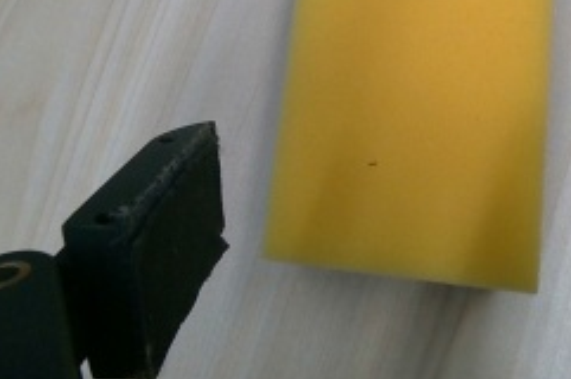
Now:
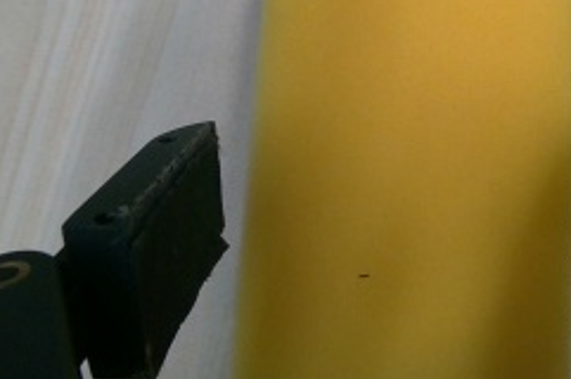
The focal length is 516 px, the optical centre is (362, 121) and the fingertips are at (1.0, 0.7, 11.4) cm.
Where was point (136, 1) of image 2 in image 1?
out of view
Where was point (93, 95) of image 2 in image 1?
[156, 45]
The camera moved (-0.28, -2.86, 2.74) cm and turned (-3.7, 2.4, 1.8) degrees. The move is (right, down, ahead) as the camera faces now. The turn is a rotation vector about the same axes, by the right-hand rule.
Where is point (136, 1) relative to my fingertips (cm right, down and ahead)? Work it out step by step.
In image 1: out of view, so can't triangulate
Estimated depth ≈ 15.2 cm
Right of the camera = (x - centre x) * depth / focal length = (136 - 362) * 15.2 / 516 = -6.7 cm
Down from the camera = (y - centre y) * depth / focal length = (1 - 121) * 15.2 / 516 = -3.5 cm
From the fingertips = (right, down, depth) - fingertips = (-6.7, -3.5, 15.2) - (1.0, 0.7, 11.4) = (-7.7, -4.2, 3.8) cm
Between the fingers? no
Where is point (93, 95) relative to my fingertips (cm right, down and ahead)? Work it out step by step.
In image 1: (156, 45)
Lens distortion: small
Corrected for the turn = (156, 45) rotated by (3.7, -2.4, -1.8) degrees = (125, 16)
Shift in y = 16 - 95 = -79 px
Pixels from centre = 16 - 121 = -105 px
Depth = (focal length * move down - pixels from centre * move ahead) / shift = (516 * (-2.86) - (-105) * 2.74) / (-79) = (-1475.76 - (-287.7)) / (-79) = -1188.06 / (-79) = 15.0 cm
Right of the camera = (x - centre x) * depth / focal length = (93 - 362) * 15.0 / 516 = -7.8 cm
Down from the camera = (y - centre y) * depth / focal length = (95 - 121) * 15.0 / 516 = -0.8 cm
From the fingertips = (right, down, depth) - fingertips = (-7.8, -0.8, 15.0) - (1.0, 0.7, 11.4) = (-8.8, -1.5, 3.6) cm
Between the fingers? no
